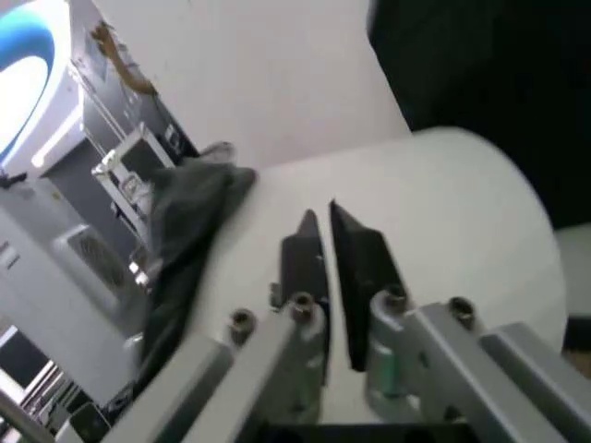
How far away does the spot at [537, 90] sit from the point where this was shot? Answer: About 0.27 m
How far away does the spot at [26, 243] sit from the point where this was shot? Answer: About 1.27 m
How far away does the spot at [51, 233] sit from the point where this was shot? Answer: About 1.40 m
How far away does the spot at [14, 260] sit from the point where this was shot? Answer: About 1.26 m
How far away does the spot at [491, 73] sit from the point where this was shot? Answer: About 0.28 m
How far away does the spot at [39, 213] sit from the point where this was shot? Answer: About 1.41 m
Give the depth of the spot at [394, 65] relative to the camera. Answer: About 0.33 m
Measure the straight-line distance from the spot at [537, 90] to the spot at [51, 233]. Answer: About 1.78 m
